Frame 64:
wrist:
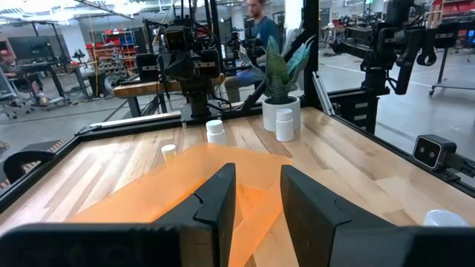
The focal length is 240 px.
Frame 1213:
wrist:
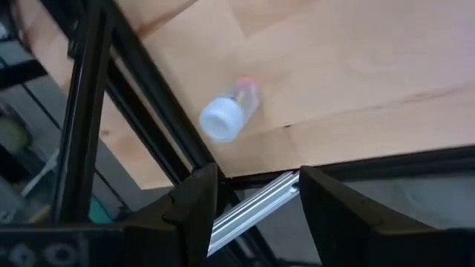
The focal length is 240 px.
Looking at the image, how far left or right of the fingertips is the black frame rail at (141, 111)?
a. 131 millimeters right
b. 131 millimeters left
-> b
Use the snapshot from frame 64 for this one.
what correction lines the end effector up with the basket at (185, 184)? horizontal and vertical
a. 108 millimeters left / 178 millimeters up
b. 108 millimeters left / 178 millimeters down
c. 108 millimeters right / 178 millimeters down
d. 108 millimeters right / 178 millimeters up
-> b
